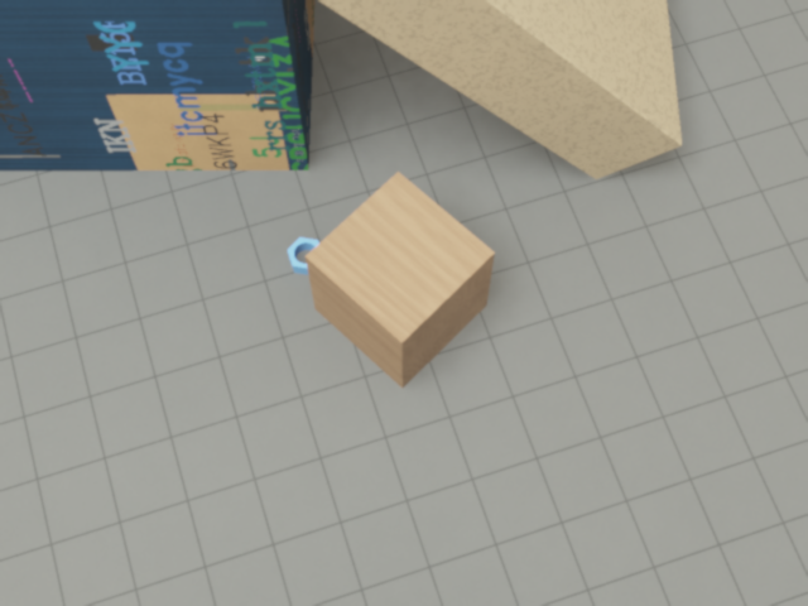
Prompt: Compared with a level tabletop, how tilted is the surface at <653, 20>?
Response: 48°.

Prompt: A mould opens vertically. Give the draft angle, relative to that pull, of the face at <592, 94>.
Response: 0°.

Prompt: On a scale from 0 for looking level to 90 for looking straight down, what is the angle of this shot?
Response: 67°.

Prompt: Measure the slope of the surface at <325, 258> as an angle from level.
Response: 0°.

